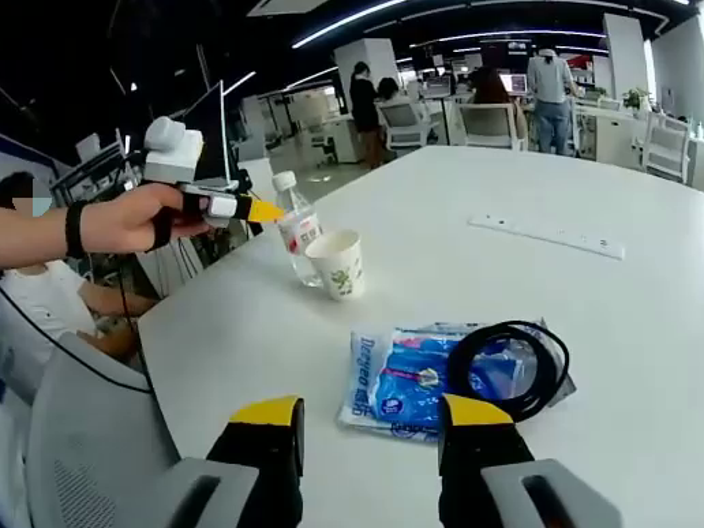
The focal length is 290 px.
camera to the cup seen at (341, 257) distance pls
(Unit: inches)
13.8 in
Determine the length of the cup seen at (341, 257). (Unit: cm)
9.6 cm
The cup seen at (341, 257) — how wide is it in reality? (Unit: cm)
5.7 cm
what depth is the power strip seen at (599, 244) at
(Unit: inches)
13.9 in
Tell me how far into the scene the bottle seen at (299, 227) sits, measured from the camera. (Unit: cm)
38.9 cm
